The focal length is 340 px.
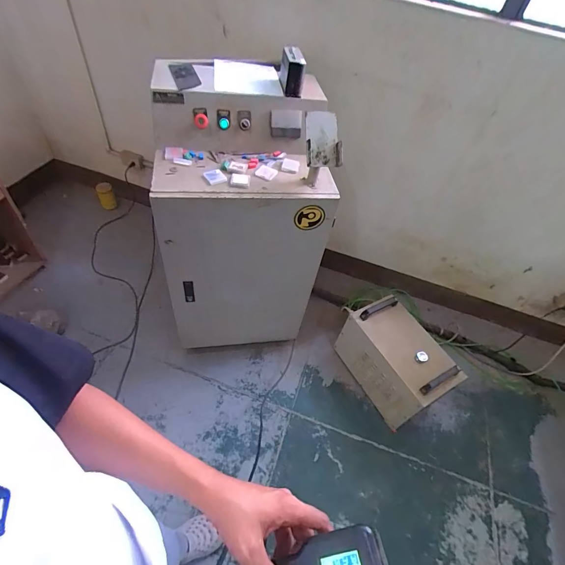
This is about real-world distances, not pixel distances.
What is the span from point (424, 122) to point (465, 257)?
2.354 feet

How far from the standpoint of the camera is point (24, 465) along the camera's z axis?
9.32 inches

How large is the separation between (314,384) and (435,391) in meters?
0.546

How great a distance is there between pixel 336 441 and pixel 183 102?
56.26 inches

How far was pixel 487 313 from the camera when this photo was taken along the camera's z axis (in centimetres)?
192.0

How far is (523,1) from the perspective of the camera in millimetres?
1087

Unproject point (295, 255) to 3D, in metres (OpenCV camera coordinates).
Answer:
(0.044, -0.090, 1.124)

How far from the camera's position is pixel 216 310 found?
1.355 meters

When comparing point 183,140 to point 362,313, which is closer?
point 183,140

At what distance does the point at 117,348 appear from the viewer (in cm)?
160.4

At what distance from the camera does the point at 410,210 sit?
1723 mm

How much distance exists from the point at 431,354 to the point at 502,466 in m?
0.644

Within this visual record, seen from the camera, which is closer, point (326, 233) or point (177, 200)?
point (177, 200)

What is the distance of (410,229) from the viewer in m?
1.770

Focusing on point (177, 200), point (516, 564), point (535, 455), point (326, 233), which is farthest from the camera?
point (535, 455)

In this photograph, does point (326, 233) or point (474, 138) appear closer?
point (326, 233)

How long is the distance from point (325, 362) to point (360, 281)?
61.5 centimetres

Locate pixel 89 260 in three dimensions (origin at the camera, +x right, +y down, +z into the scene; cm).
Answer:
(-114.8, -13.3, 200.0)

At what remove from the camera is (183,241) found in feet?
3.465

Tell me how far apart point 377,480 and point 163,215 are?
1.333 metres

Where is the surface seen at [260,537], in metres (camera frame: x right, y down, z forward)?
(-0.022, 0.250, 0.328)

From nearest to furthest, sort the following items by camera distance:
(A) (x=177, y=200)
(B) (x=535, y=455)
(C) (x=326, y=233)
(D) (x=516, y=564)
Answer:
1. (A) (x=177, y=200)
2. (C) (x=326, y=233)
3. (D) (x=516, y=564)
4. (B) (x=535, y=455)

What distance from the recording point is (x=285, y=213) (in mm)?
1031
